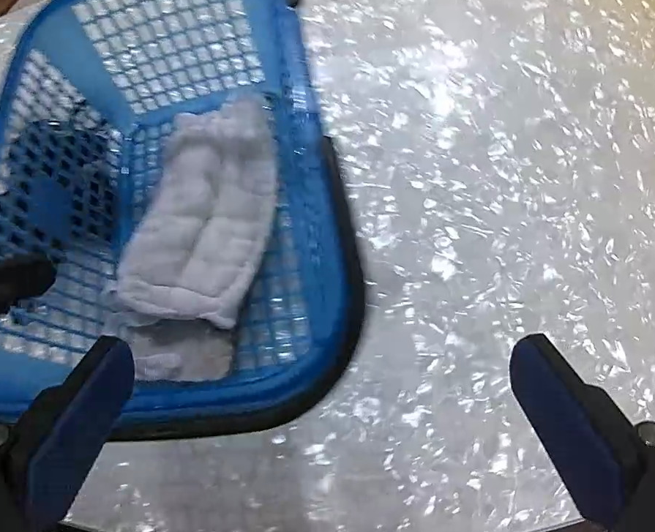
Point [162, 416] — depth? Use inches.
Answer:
5.4 inches
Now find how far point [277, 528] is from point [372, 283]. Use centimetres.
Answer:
16.4 centimetres
